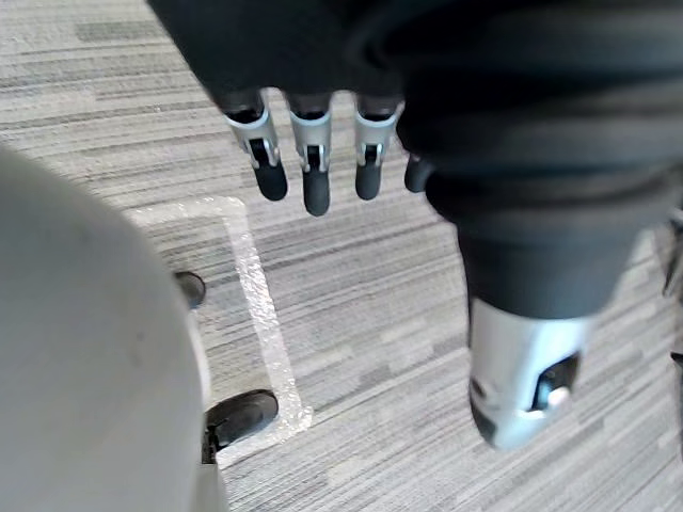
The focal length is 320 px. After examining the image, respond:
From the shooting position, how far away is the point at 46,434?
121 millimetres

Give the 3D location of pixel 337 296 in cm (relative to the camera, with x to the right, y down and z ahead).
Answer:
(-2.6, 5.7, 59.8)

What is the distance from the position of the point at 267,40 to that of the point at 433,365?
0.678 metres

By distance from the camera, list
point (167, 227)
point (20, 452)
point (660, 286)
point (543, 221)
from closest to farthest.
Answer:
point (543, 221) < point (20, 452) < point (167, 227) < point (660, 286)

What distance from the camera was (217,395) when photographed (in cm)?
51.5

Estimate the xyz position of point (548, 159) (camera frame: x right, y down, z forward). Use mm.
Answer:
(32, -17, 53)

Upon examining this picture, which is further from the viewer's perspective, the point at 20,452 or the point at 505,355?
the point at 20,452

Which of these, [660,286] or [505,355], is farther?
[660,286]

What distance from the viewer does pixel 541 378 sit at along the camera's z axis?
0.238ft

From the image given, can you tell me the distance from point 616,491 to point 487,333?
3.915 ft

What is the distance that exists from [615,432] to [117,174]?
1.263 meters

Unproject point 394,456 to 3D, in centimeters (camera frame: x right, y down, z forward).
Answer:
(8.2, 36.7, 62.5)

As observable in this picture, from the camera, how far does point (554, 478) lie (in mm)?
777

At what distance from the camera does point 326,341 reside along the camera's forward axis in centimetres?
58.5

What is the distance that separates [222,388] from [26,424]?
43.4 centimetres

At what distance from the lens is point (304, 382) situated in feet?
1.862

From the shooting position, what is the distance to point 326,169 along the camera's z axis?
0.520 ft

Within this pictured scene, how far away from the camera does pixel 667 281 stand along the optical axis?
977 millimetres

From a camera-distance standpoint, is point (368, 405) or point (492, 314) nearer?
point (492, 314)

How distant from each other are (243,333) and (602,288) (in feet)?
1.756

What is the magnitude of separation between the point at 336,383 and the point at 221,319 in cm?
23.3

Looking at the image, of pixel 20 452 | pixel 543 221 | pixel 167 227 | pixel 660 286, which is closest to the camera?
pixel 543 221

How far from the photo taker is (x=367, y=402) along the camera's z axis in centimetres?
60.9
